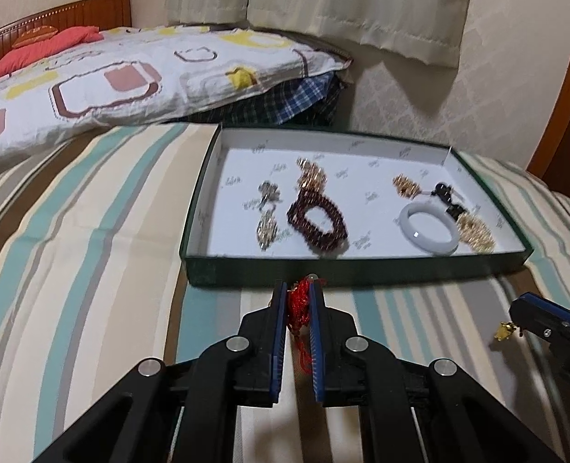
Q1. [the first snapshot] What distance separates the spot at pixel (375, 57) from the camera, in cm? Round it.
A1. 81 centimeters

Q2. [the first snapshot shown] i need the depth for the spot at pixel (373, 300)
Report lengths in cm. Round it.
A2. 21 centimeters

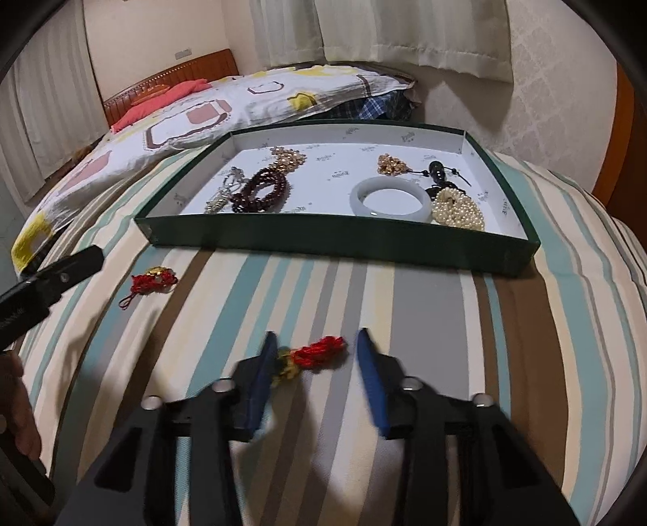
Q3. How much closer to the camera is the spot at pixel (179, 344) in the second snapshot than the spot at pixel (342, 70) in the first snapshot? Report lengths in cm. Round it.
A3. 74 centimeters

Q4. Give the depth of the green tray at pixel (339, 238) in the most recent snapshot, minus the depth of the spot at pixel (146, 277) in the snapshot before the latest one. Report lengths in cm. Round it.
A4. -5 centimeters

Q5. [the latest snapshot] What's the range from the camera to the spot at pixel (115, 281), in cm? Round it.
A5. 18 centimeters

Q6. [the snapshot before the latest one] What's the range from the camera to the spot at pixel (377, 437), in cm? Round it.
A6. 4 centimeters

